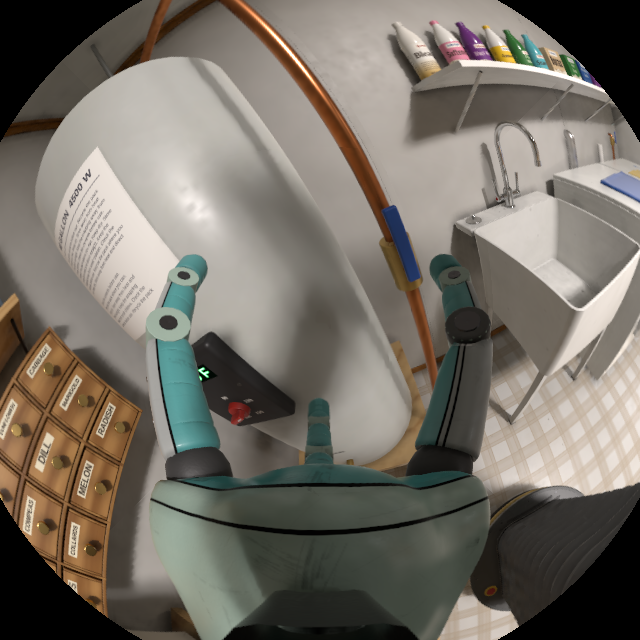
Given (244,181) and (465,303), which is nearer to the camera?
(465,303)

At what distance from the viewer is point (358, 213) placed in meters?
0.707

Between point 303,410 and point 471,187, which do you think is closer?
point 303,410

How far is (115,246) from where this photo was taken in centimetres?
17.5

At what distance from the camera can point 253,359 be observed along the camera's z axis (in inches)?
12.34

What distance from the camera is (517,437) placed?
67.1cm

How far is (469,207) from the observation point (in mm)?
663

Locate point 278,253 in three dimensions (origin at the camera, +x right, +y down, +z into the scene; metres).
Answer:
(-0.056, -0.090, 0.284)

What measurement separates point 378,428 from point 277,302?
49.0 centimetres

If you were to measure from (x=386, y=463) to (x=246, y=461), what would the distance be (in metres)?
0.521

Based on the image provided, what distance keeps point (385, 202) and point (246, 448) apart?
87.2cm

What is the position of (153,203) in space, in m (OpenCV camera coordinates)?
(-0.189, -0.132, 0.175)

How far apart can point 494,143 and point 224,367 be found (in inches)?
44.71

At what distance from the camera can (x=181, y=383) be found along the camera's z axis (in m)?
0.053

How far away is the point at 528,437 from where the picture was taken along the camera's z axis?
629 millimetres

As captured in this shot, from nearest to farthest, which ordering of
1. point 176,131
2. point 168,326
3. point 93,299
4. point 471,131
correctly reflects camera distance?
point 168,326, point 176,131, point 93,299, point 471,131

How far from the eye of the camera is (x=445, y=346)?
1163mm

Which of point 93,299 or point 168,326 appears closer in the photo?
point 168,326

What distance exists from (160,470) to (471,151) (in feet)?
4.743

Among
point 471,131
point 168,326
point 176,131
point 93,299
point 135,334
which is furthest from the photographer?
point 471,131

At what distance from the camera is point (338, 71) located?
1.219 feet

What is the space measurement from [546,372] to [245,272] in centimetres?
86.2

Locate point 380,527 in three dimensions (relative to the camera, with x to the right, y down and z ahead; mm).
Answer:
(8, 26, 18)
